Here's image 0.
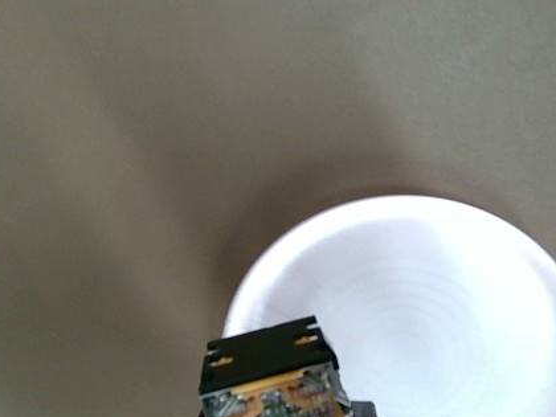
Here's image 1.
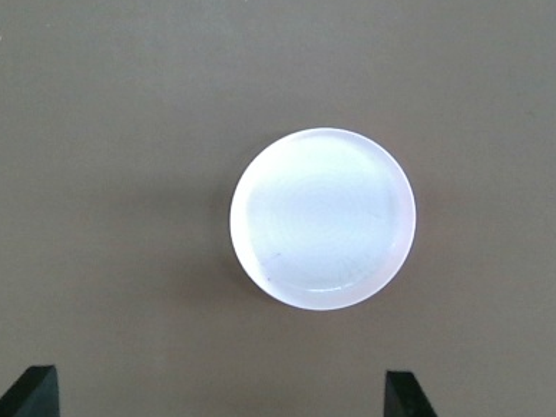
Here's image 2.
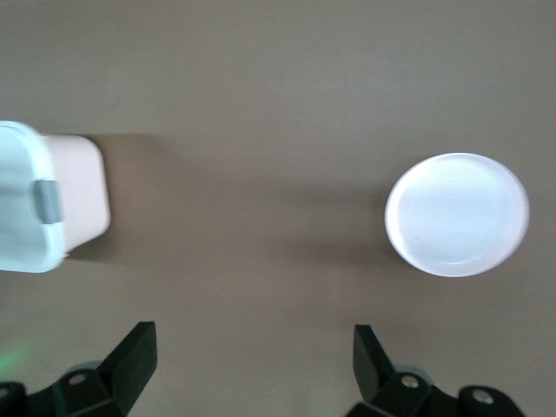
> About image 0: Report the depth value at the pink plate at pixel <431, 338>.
254 millimeters.
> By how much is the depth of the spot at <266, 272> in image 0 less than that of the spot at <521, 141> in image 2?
204 millimeters.
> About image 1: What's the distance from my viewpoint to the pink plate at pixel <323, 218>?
566 millimeters.
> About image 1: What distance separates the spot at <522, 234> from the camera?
585 millimeters.
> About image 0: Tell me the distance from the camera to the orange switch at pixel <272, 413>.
129 millimeters.
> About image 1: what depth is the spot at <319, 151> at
550 millimeters.
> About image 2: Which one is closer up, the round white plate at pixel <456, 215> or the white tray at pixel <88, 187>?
The round white plate.
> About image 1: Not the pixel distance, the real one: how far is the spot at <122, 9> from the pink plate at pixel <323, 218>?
285 millimeters.
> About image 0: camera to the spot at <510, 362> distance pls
248 millimeters.
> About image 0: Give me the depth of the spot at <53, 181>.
280 millimeters.
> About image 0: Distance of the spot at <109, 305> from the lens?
289 millimeters.
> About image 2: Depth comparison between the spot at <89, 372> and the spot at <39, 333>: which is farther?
The spot at <39, 333>.
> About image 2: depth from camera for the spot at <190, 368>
685 millimeters.
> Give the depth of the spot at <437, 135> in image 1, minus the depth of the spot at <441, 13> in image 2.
109 millimeters.
